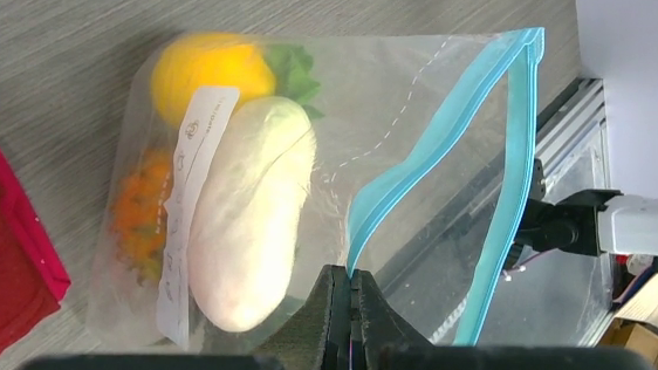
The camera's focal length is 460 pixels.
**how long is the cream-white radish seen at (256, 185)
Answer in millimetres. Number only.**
122

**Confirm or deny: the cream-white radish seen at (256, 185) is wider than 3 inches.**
nope

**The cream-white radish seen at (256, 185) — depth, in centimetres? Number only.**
22.5

